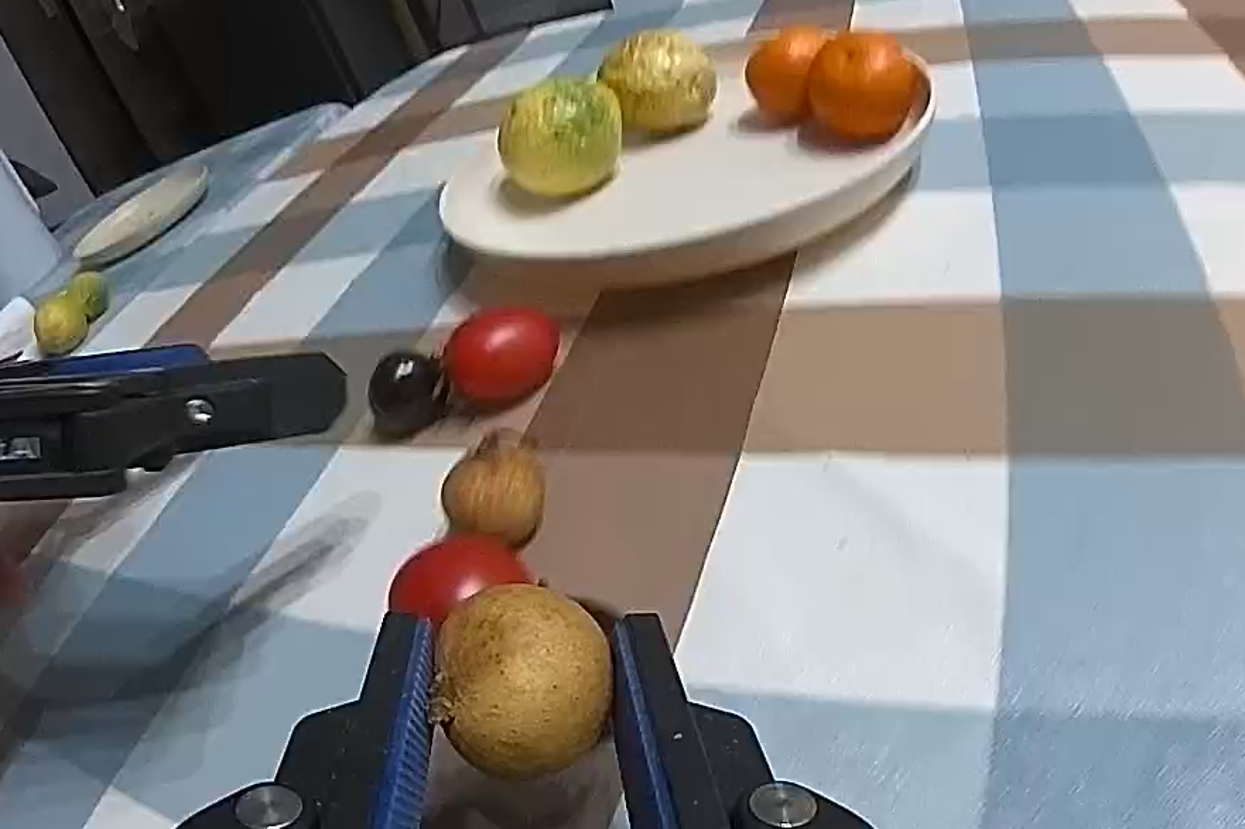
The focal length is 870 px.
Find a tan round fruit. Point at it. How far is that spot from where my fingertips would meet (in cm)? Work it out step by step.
Where the fingertips would meet: at (524, 671), depth ~ 12.9 cm
Tan round fruit: at (520, 701), depth ~ 11.0 cm
Forward = object depth - fingertip depth = 11.0 - 12.9 = -1.9 cm
Right of the fingertips ~ -0.1 cm
Down from the fingertips ~ -0.1 cm
Total distance = sqrt(forward**2 + right**2 + down**2) = sqrt((-1.9)**2 + (-0.1)**2 + (-0.1)**2) = 1.9 cm
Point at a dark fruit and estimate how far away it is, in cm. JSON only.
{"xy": [410, 382], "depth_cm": 25.9}
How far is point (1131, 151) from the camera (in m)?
0.243
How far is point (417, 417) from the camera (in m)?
0.262
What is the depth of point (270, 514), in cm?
26.4
